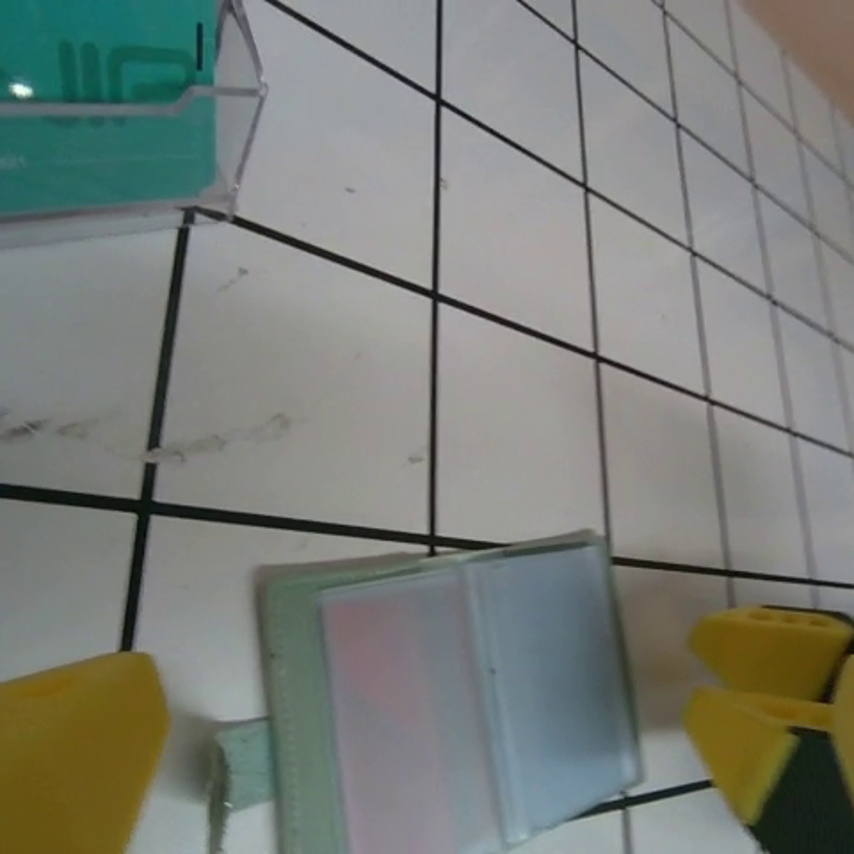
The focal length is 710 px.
To get closer to the teal card at (16,52), which way should the gripper slide sideways in the camera's view, left or right?
[A] right
[B] left
[B]
Would at least one of these be false in the camera view: 'the teal card at (16,52) is right of the gripper', 'the gripper is left of the teal card at (16,52)'?
[A] yes
[B] no
[A]
